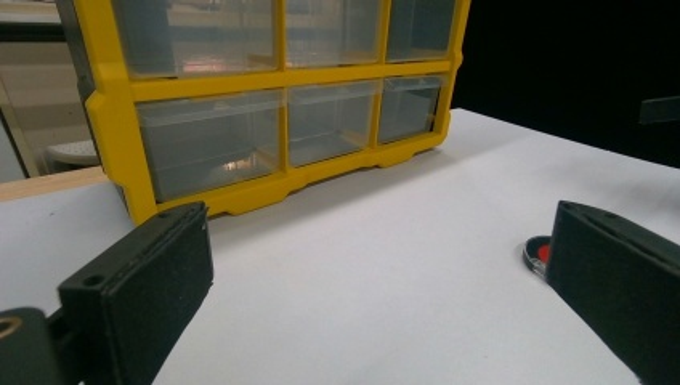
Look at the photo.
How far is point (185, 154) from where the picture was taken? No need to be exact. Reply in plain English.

From the lens, point (185, 154) is about 273 mm away.

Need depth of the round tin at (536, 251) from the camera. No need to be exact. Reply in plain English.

The distance from the camera to the round tin at (536, 251) is 280 mm.

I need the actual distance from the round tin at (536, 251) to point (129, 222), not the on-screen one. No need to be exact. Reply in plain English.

The segment joining the round tin at (536, 251) and point (129, 222) has a length of 341 mm.

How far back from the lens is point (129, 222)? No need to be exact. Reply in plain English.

The depth of point (129, 222) is 296 mm.

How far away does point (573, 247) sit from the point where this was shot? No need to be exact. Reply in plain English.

The camera is separated from point (573, 247) by 82 mm.

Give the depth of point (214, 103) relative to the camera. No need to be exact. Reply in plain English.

The z-distance from the camera to point (214, 103) is 263 mm.

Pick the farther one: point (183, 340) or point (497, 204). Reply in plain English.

Looking at point (183, 340) and point (497, 204), the one further back is point (497, 204).

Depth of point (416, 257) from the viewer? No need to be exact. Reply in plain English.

From the viewpoint of this photo, point (416, 257) is 276 mm away.

